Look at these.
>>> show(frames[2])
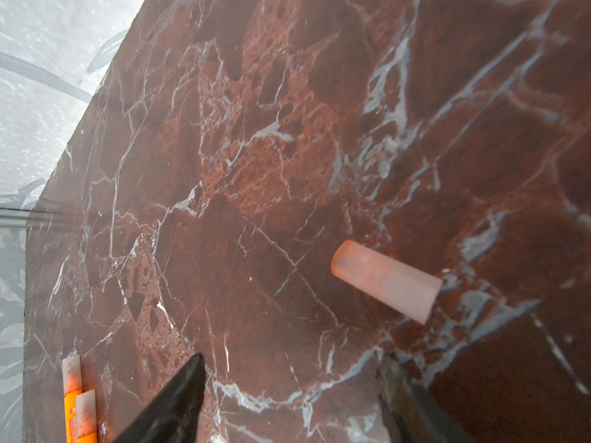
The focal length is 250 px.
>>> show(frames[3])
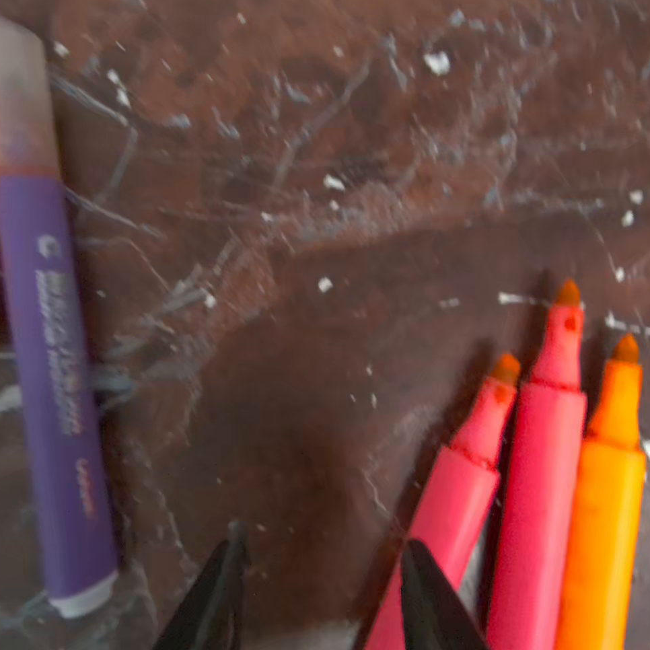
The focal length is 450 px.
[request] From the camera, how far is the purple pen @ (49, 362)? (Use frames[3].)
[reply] 10.7 centimetres.
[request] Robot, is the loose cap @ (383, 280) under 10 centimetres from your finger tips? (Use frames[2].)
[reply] Yes.
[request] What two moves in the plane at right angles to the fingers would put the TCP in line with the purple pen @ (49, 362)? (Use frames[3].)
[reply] Left 6.3 centimetres, up 2.9 centimetres.
